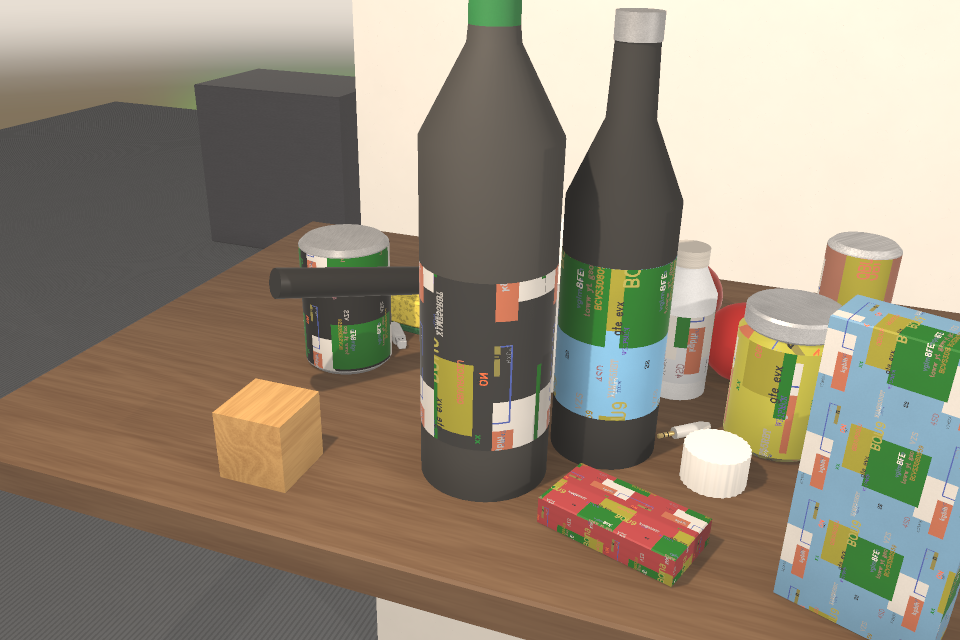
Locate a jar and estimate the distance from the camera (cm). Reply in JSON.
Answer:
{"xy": [777, 370], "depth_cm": 58.9}

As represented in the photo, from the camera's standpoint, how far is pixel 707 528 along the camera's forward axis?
525 mm

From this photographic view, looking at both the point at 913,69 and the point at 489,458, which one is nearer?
the point at 489,458

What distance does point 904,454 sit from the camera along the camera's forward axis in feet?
1.384

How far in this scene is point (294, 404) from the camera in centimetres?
58.2

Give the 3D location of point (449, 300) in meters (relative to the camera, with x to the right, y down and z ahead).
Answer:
(-0.018, -0.012, 0.518)

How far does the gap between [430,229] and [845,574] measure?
0.297 meters

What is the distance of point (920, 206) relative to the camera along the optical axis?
3.224 feet

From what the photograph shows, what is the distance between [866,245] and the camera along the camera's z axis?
0.644 meters

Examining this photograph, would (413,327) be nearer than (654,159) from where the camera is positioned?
No

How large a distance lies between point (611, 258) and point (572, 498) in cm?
15.2

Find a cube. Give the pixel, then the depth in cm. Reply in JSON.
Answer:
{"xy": [268, 434], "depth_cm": 56.0}

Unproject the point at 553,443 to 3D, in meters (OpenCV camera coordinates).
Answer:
(0.054, 0.090, 0.632)

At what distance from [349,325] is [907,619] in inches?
17.39

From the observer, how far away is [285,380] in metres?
0.716

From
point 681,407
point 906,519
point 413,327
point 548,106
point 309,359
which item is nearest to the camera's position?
point 906,519

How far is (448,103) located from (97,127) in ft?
18.519

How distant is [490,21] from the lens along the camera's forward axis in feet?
1.552

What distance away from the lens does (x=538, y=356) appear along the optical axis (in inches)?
21.32
